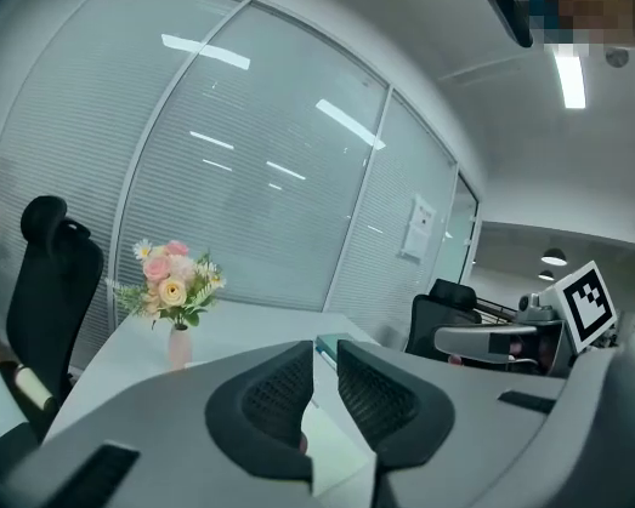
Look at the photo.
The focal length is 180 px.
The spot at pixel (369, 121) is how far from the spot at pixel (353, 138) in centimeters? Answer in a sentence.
Measured in 3D, the distance from the spot at pixel (353, 138) to the spot at pixel (369, 121) is 20.3 centimetres.
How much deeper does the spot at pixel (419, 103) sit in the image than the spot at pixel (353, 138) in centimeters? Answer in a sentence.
Along the optical axis, the spot at pixel (419, 103) is offset behind the spot at pixel (353, 138) by 19.3 centimetres.
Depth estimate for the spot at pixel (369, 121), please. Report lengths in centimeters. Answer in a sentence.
The spot at pixel (369, 121) sits 100.8 centimetres from the camera.
